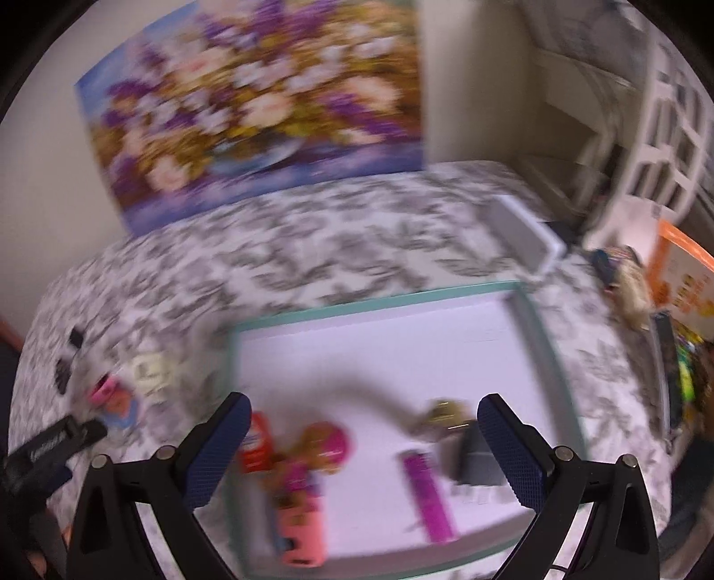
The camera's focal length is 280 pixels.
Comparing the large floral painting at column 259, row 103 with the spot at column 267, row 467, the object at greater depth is the large floral painting at column 259, row 103.
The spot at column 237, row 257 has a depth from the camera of 33cm.
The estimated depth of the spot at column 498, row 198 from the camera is 30cm.
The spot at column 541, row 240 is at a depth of 26cm.
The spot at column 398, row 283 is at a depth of 29cm.
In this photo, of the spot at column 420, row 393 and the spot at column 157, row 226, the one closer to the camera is the spot at column 420, row 393.
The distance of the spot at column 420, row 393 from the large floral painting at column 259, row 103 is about 43cm.
